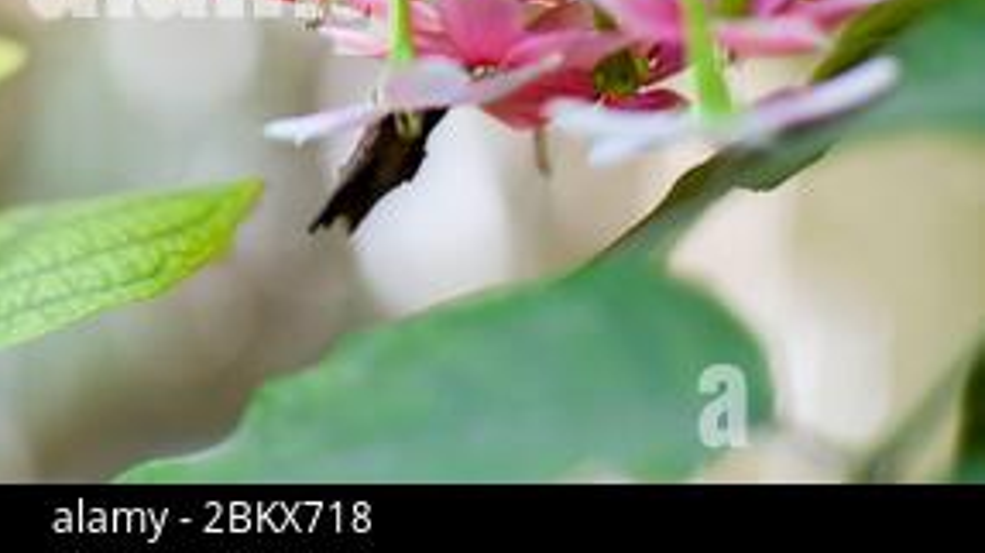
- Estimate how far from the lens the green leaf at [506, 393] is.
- 29.3 centimeters
